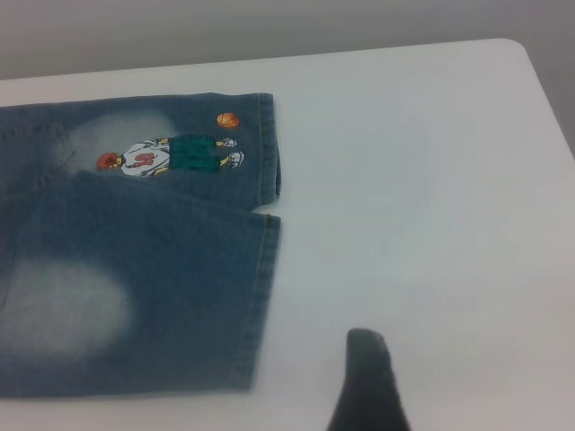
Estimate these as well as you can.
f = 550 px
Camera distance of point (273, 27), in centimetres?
Approximately 75.9 centimetres.
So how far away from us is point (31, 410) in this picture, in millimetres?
Approximately 461 millimetres.
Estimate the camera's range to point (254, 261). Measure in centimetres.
Approximately 52.3 centimetres.
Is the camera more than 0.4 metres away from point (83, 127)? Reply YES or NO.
YES.
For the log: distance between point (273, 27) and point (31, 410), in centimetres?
Approximately 55.6 centimetres.
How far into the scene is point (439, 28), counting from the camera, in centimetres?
Approximately 74.2 centimetres.
